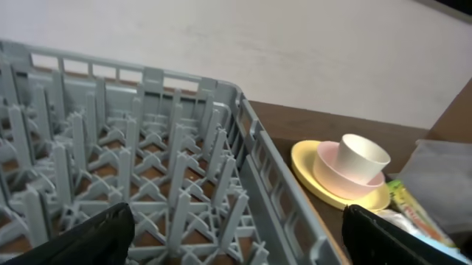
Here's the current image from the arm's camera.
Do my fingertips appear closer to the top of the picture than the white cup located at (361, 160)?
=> No.
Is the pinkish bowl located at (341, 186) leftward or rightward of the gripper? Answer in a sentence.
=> The pinkish bowl located at (341, 186) is positioned to the gripper's right.
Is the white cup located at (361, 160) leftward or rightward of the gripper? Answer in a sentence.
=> The white cup located at (361, 160) is positioned to the gripper's right.
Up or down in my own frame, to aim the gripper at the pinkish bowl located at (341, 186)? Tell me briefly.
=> Shift down.
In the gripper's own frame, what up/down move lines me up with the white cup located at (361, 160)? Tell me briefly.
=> It's 12.6 centimeters down.
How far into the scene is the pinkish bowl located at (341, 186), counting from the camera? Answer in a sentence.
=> Along the camera's viewing axis, the pinkish bowl located at (341, 186) is 38.8 centimeters out.
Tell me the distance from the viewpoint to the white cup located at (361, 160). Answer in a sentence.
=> By my estimate, the white cup located at (361, 160) is 36.4 centimeters from the camera.
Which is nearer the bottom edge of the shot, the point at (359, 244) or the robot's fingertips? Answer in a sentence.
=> The point at (359, 244) is nearer the bottom of the shot than the robot's fingertips.
